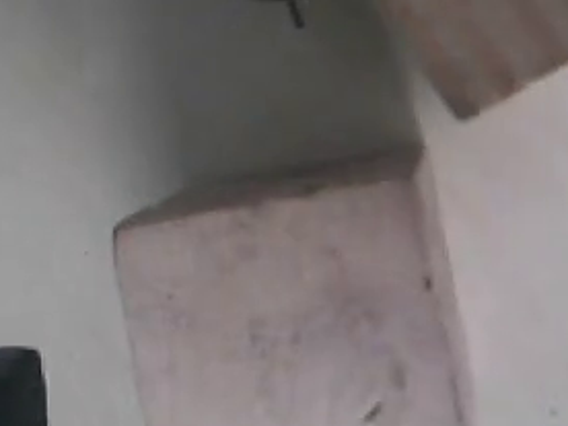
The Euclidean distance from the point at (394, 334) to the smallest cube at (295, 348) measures 12mm.
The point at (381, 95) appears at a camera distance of 156mm.
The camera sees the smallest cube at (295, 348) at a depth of 124mm.
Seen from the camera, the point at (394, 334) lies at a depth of 121mm.
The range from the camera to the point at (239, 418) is 126mm.
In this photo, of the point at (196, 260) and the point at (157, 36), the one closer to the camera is the point at (196, 260).
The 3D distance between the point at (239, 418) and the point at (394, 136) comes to 53mm.
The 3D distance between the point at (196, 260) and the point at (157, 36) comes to 51mm.
